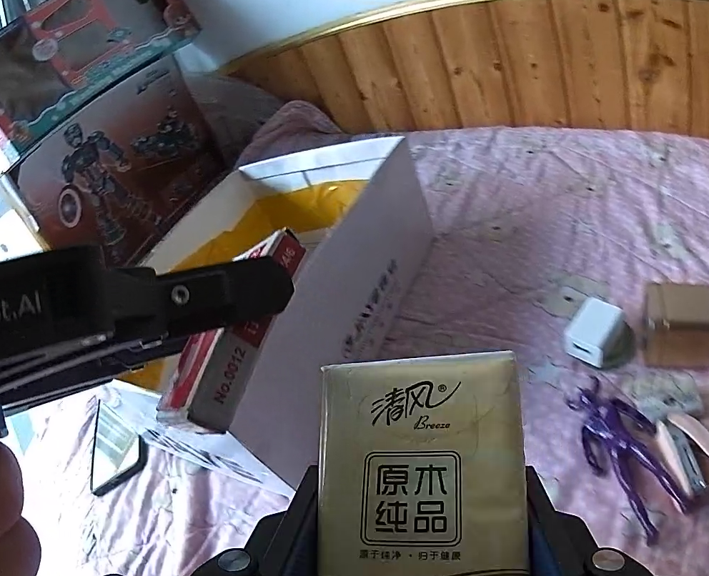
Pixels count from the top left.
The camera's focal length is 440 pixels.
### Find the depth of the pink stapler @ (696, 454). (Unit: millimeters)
184

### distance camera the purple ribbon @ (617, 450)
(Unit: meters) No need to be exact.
0.21

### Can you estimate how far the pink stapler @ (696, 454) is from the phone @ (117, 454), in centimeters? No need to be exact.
51

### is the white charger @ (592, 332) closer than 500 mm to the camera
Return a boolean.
true

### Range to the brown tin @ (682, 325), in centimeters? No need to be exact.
22

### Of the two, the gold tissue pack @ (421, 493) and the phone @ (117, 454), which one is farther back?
phone

